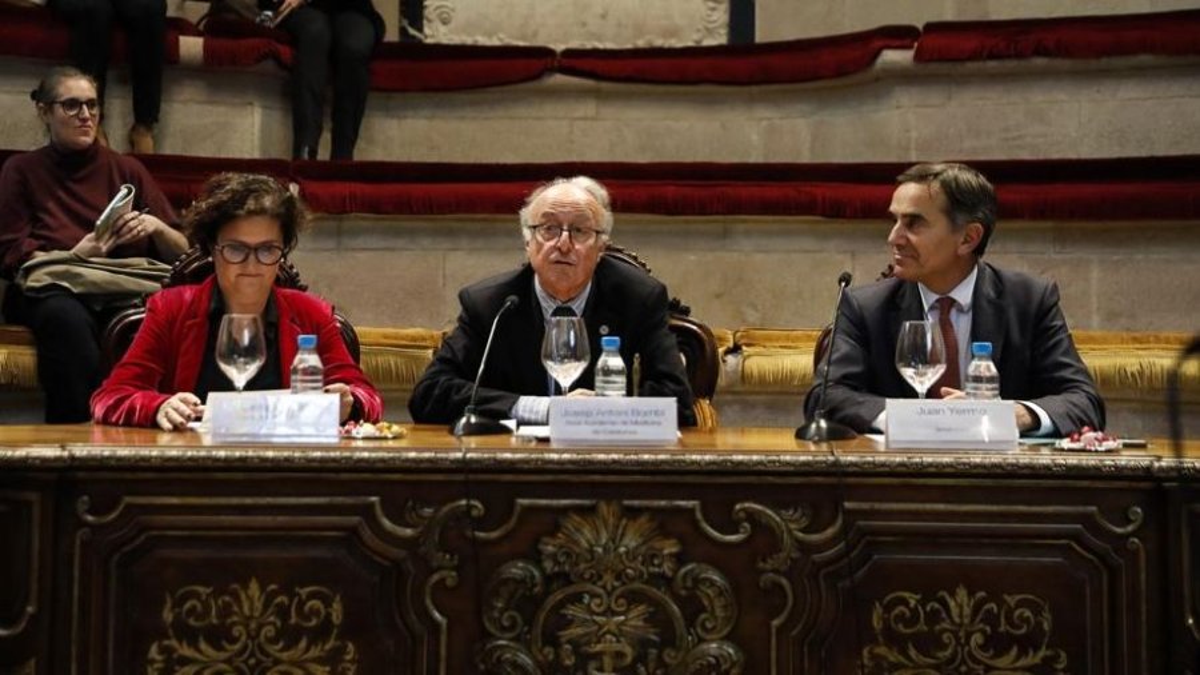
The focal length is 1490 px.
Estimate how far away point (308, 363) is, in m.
2.641
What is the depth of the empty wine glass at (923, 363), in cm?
260.4
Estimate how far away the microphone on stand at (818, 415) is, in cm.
251.4
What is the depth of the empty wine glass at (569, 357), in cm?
266.8
